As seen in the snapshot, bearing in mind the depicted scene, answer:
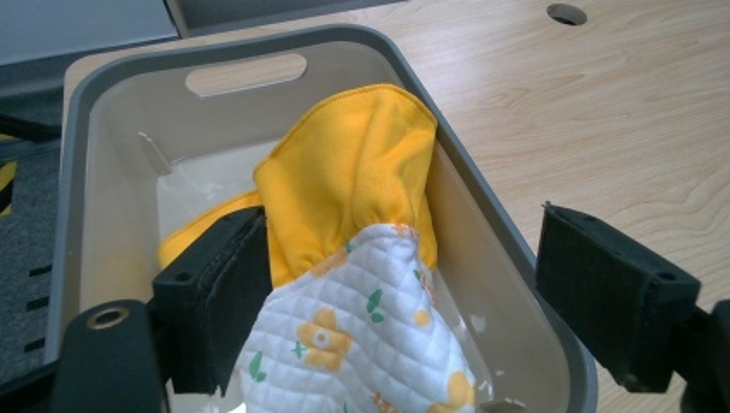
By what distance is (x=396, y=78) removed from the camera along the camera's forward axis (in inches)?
9.65

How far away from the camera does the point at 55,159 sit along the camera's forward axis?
1.01m

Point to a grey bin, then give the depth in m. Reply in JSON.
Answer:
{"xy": [111, 129], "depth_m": 0.227}

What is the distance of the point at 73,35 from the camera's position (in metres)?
1.12

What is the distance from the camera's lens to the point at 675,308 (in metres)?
0.07

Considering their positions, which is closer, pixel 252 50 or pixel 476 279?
pixel 476 279

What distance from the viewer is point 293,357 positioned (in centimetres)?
18.3

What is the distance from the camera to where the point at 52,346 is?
0.12 meters

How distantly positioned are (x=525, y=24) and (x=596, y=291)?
0.45 metres

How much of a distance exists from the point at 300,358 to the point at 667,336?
15.3 centimetres

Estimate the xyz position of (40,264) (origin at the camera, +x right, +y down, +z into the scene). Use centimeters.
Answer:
(-74.7, 13.2, 85.2)

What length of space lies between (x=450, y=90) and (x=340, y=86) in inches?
5.09

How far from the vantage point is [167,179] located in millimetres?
281

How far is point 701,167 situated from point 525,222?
183 millimetres

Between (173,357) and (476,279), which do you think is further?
(476,279)

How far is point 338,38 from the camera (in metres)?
0.26

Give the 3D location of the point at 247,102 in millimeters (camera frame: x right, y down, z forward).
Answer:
(-87, -77, 275)

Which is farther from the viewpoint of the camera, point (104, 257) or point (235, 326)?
point (104, 257)
